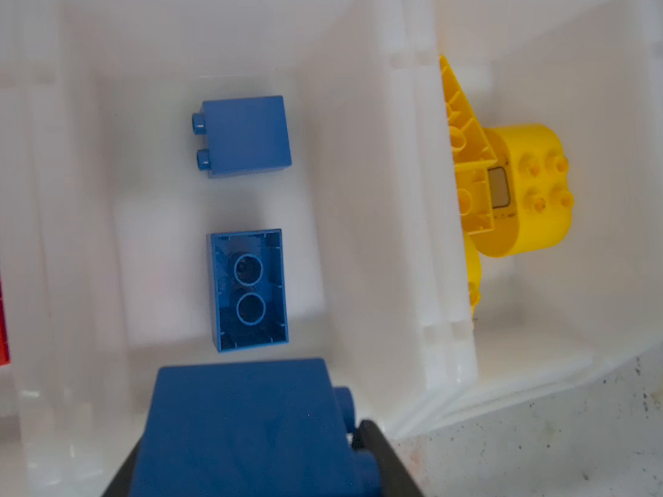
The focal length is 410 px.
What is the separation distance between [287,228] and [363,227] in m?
0.053

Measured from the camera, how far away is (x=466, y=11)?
0.172 m

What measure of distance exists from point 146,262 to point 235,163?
60mm

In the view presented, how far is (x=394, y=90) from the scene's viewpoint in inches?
5.51

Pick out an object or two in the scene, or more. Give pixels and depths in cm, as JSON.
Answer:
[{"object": "held blue brick", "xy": [248, 451], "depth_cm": 7.6}]

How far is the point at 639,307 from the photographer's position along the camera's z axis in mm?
206

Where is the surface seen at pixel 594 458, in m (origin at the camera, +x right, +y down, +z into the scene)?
(0.156, 0.118, 0.291)

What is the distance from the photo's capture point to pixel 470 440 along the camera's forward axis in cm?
25.5

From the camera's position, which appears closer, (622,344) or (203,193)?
(203,193)

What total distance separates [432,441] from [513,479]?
5.9 centimetres

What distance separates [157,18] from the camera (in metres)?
0.127

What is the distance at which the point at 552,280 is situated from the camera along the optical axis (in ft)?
0.795

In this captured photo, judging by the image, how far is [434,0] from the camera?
153mm

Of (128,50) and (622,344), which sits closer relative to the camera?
(128,50)

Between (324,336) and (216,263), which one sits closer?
(216,263)

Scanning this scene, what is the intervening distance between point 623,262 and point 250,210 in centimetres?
17.1

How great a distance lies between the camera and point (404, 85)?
14.1 cm

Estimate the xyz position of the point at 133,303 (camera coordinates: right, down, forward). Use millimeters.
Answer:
(-92, 24, 177)
